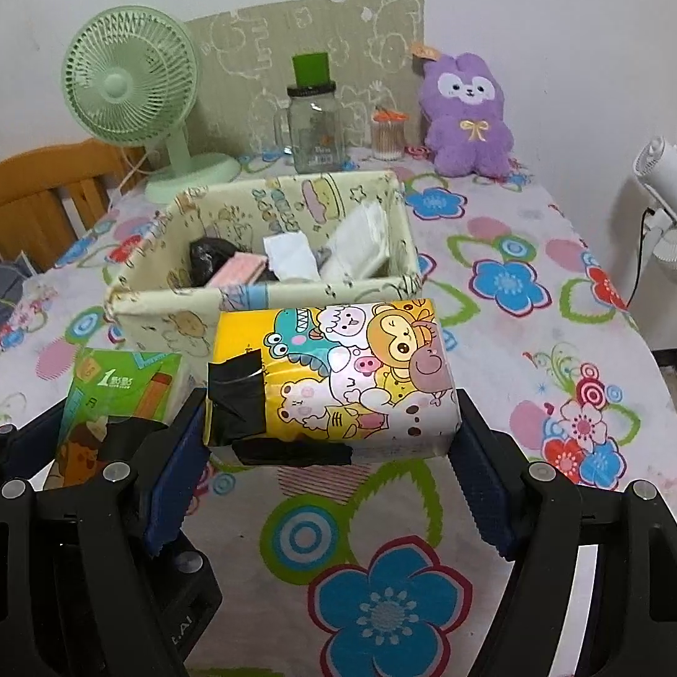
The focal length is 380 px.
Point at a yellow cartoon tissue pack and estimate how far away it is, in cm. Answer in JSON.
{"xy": [340, 384], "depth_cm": 10.7}
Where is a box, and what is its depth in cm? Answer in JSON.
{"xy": [151, 298], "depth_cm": 20.6}
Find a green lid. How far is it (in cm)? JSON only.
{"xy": [309, 65], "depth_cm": 46.1}
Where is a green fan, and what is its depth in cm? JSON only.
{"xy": [131, 65], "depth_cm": 37.6}
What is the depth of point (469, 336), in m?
0.29
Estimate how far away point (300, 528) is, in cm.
19.1
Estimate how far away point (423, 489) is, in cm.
20.2
